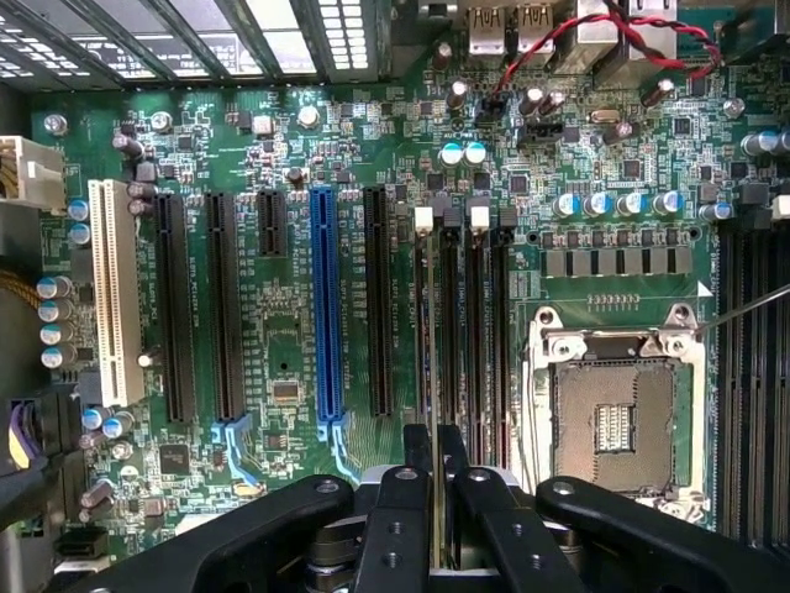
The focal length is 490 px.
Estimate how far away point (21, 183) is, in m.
0.17
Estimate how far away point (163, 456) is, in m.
0.20
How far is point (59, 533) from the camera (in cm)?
19.8
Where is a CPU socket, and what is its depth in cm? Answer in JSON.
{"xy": [614, 415], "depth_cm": 20.0}
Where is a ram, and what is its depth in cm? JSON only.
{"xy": [435, 358], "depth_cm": 18.9}
